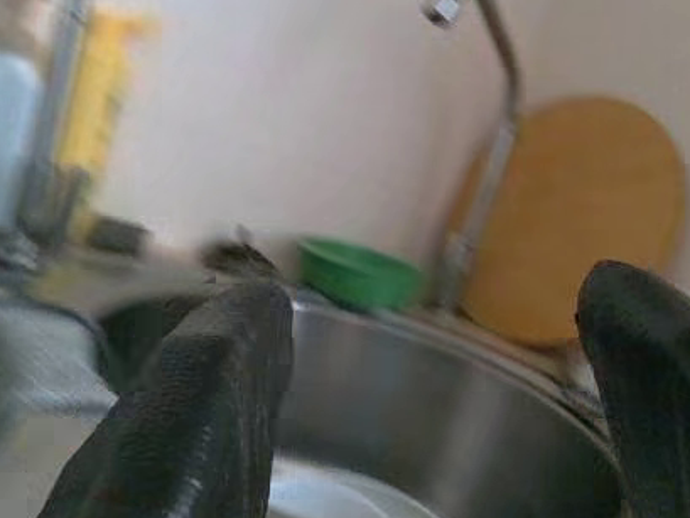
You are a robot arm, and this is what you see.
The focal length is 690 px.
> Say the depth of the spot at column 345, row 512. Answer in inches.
21.9 inches
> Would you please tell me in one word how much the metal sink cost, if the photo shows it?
Unknown
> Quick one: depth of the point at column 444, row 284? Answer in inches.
30.2 inches
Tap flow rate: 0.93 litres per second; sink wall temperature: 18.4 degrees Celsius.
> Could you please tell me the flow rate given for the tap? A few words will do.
0.93 litres per second
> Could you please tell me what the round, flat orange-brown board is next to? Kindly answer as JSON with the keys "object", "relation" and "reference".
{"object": "round board", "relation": "next to", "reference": "tap"}
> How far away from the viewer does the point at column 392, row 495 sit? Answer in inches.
24.0 inches
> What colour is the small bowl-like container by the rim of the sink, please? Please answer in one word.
Green
